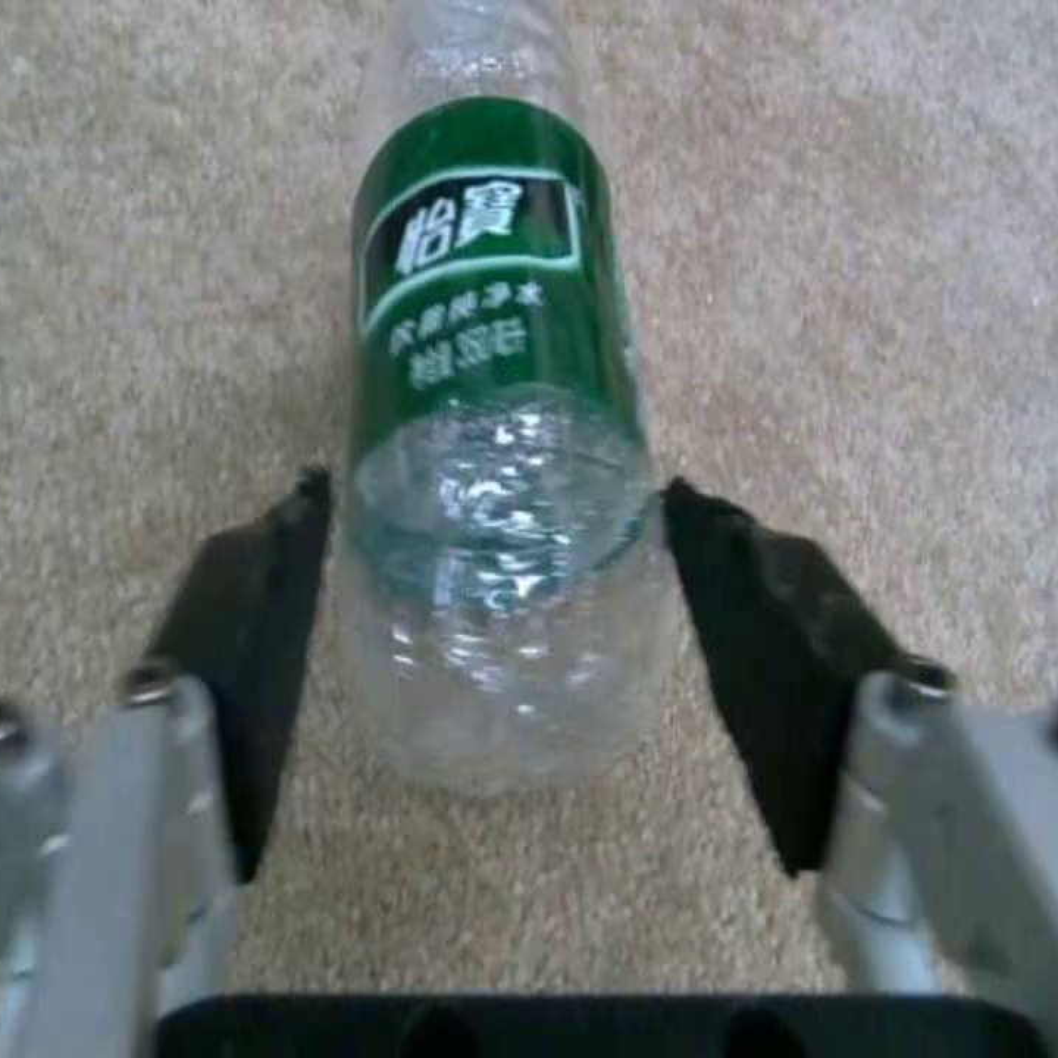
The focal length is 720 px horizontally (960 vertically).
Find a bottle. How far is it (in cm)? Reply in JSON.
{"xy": [519, 465], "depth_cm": 11.1}
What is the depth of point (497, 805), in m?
0.155
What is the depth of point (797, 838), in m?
0.089
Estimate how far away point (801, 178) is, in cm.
25.9
